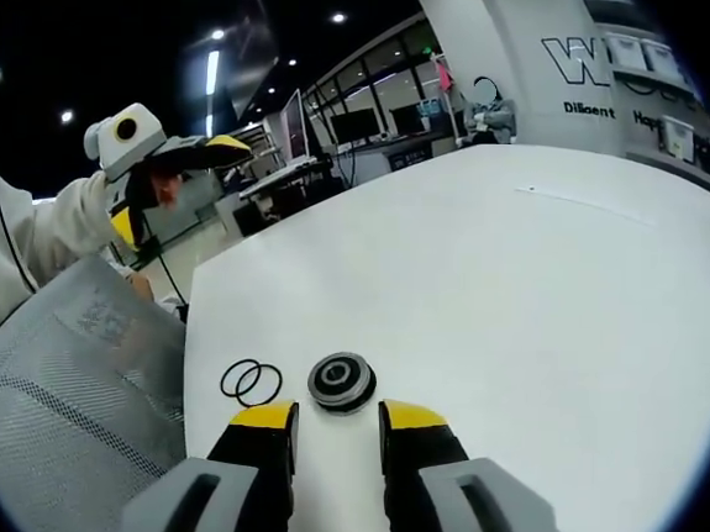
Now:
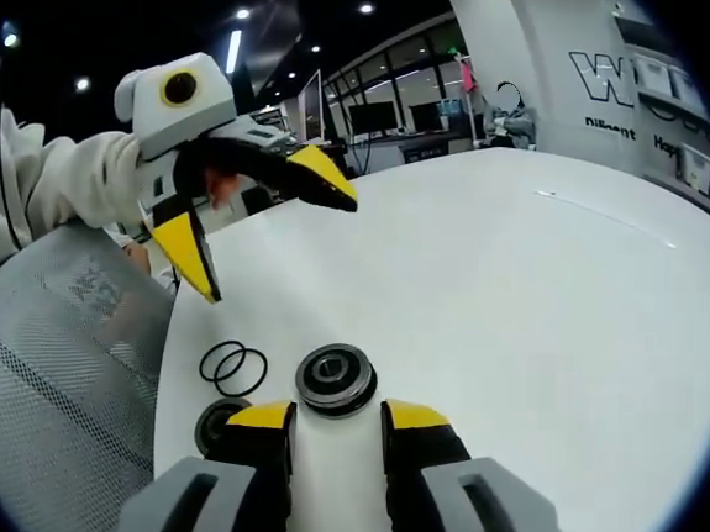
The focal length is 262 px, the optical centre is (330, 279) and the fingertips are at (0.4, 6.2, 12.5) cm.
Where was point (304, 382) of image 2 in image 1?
[315, 387]
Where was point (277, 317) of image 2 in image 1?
[282, 332]
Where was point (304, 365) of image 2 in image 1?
[314, 373]
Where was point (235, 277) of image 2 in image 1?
[238, 298]
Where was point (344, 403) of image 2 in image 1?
[349, 401]
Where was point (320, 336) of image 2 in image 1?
[323, 346]
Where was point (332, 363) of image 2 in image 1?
[337, 369]
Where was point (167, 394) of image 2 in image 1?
[193, 412]
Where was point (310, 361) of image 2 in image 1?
[319, 368]
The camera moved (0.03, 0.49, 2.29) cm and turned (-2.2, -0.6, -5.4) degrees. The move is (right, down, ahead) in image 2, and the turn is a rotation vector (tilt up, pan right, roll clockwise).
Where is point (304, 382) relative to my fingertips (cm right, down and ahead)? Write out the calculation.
Same point in image 1: (315, 387)
Lens distortion: small
Corrected for the turn = (315, 387) rotated by (2.2, 0.6, 5.4) degrees = (308, 374)
Disparity in y = 374 - 382 = -8 px, too small to triangulate
Estimated depth: about 13.2 cm
Right of the camera: about -1.4 cm
Down from the camera: about 5.5 cm
Offset = (right, down, depth) - fingertips = (-1.4, 5.5, 13.2) - (0.4, 6.2, 12.5) = (-1.8, -0.7, 0.7) cm
Between the fingers? maybe
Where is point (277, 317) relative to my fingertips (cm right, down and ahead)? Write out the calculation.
Same point in image 1: (282, 332)
Lens distortion: small
Corrected for the turn = (282, 332) rotated by (2.2, 0.6, 5.4) degrees = (281, 317)
Disparity in x = 281 - 277 = 4 px, too small to triangulate
Estimated depth: about 21.9 cm
Right of the camera = (x - centre x) * depth / focal length = (277 - 330) * 21.9 / 262 = -4.4 cm
Down from the camera = (y - centre y) * depth / focal length = (317 - 279) * 21.9 / 262 = 3.2 cm
Offset = (right, down, depth) - fingertips = (-4.4, 3.2, 21.9) - (0.4, 6.2, 12.5) = (-4.8, -3.0, 9.4) cm
Between the fingers? no
